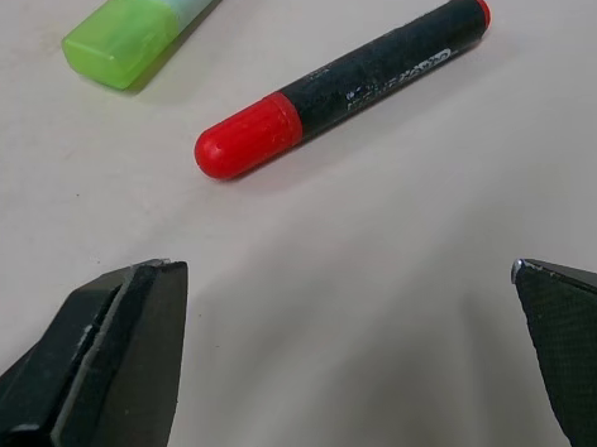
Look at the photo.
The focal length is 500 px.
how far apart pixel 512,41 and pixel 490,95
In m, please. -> roughly 0.031 meters
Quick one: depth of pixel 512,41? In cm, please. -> roughly 18.6 centimeters
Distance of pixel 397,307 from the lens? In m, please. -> roughly 0.132 meters
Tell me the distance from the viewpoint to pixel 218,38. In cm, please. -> roughly 17.8 centimeters
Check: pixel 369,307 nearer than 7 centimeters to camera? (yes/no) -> no
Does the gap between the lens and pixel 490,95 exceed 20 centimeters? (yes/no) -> no
